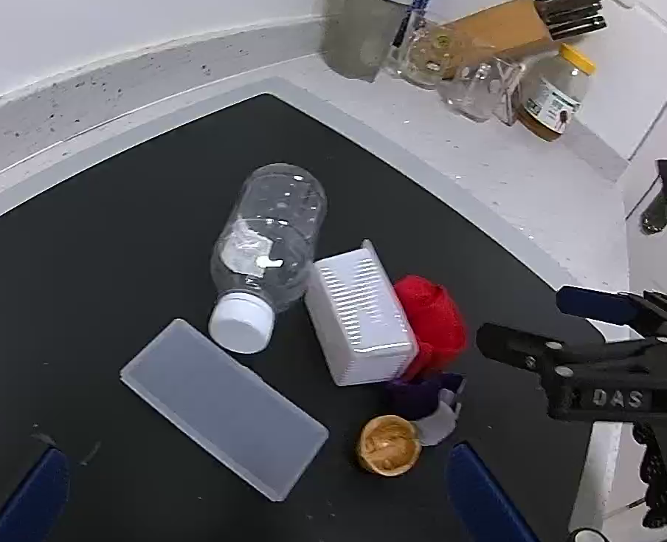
Give me the depth of the knife block at pixel (511, 29). Report lengths in inches. No need to be exact. Just the number.
23

Which one's further back, the brown nutshell at pixel (387, 444) or the grey shaker cup at pixel (365, 26)?
grey shaker cup

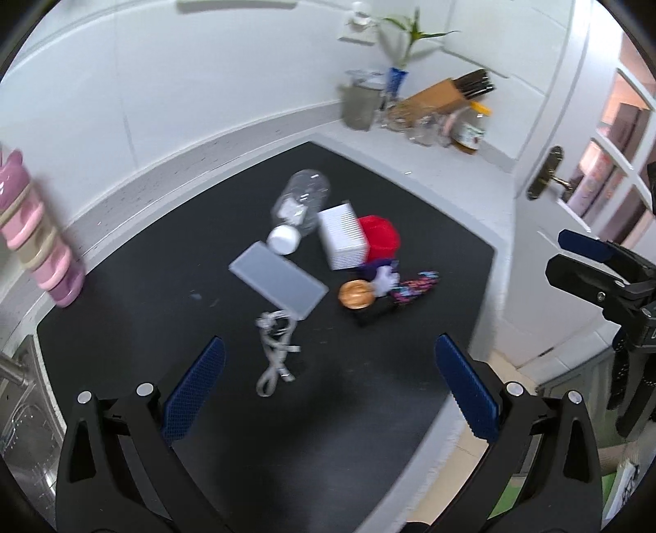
Give me the depth of the colourful wrapper at pixel (414, 284). Report lengths in inches. No need to be exact. Just the number.
11

Which one's further back, the worktop at pixel (504, 229) or the white ribbed box at pixel (342, 235)?
worktop

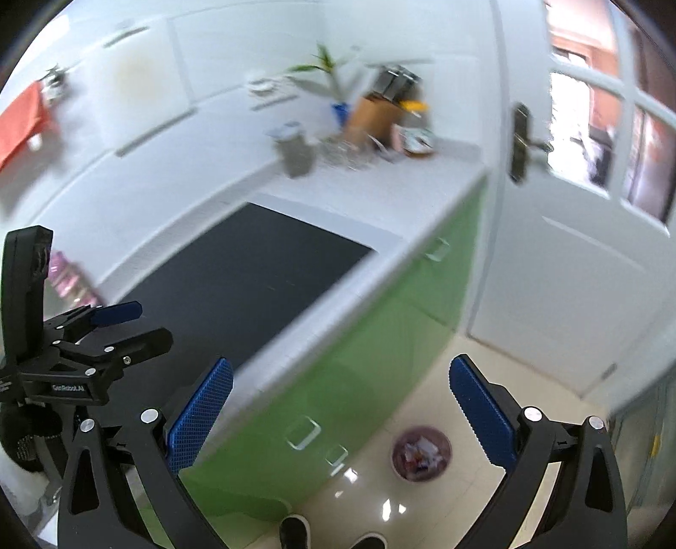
Give me the depth of the trash bin at pixel (421, 455). Report lengths in inches. No need to be exact. Just the number.
30

Which one's further back, the spot at (372, 274) or the spot at (367, 82)?
spot at (367, 82)

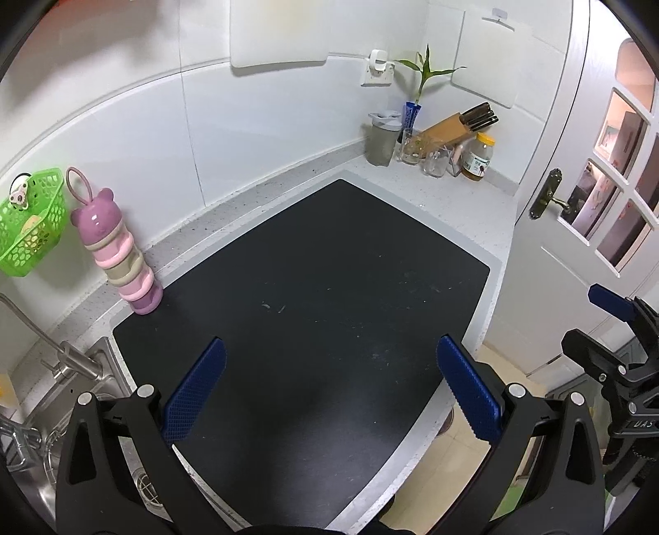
Give me the depth of the black mat at pixel (321, 296). Report lengths in inches. No need to be exact. Just the number.
16

Which one's further back, the spot at (347, 167) or the spot at (307, 155)?
spot at (347, 167)

